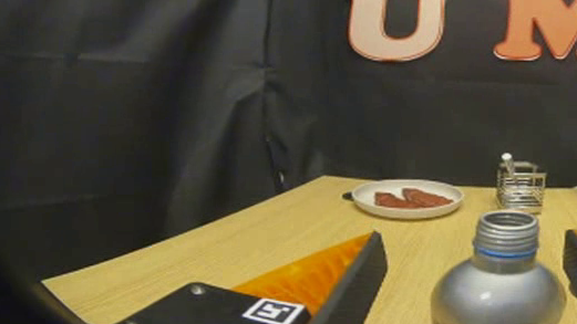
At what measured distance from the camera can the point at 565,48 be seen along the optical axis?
0.63m

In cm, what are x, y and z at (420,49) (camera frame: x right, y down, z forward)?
(33.2, -34.1, 86.1)

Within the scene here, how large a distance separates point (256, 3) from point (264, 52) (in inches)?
7.17

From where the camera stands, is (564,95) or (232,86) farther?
(232,86)

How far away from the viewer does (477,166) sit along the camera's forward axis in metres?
0.83

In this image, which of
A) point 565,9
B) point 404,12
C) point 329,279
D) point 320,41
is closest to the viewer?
point 329,279

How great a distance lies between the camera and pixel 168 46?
0.92 meters

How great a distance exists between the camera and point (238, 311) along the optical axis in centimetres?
9.2

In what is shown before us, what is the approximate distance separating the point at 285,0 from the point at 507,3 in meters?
0.69

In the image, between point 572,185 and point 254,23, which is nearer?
point 572,185

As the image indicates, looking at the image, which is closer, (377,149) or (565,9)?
(565,9)

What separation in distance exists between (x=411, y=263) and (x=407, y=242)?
73mm

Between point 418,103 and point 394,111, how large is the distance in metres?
0.07

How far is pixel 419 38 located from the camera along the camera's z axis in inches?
33.75

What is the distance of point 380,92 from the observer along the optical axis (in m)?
0.95

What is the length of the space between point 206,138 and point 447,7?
78.8 cm

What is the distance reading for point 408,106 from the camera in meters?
0.91

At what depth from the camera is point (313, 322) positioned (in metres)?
0.09

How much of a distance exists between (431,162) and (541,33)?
0.48 meters

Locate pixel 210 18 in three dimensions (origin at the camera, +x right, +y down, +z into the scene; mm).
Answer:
(-266, -449, 989)

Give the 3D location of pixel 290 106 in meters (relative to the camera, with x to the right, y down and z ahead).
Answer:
(0.004, -0.191, 1.119)

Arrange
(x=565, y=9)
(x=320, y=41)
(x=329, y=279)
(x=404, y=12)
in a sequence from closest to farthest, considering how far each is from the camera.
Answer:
(x=329, y=279) < (x=565, y=9) < (x=404, y=12) < (x=320, y=41)

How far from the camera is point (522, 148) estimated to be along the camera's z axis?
0.75 meters
